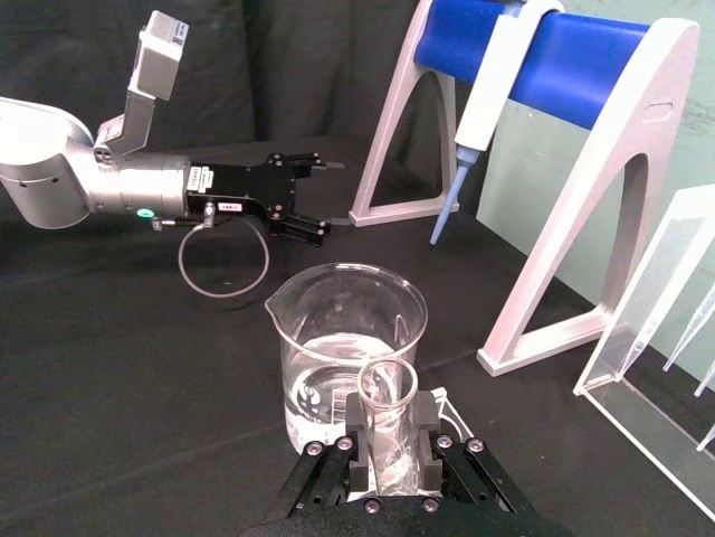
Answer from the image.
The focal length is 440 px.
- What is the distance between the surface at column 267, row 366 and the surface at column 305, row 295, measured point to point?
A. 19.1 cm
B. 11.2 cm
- B
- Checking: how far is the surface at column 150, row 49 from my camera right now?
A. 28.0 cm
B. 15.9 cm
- A
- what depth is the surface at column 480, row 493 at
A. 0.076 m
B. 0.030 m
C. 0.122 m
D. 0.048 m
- C
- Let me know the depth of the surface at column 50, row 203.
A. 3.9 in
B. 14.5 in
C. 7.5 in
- B
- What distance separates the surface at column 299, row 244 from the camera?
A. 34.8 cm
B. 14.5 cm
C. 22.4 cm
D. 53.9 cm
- D
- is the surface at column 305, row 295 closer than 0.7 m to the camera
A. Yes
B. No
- A
